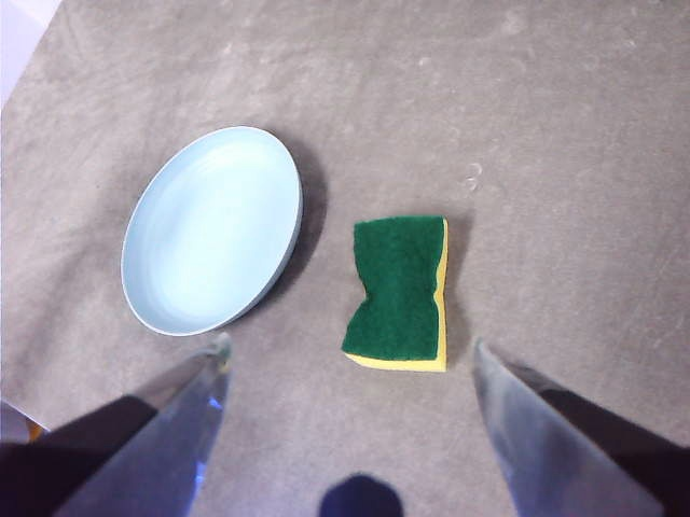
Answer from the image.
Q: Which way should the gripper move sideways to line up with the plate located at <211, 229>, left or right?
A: Left.
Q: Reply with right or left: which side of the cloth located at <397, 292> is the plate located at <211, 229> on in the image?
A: Left.
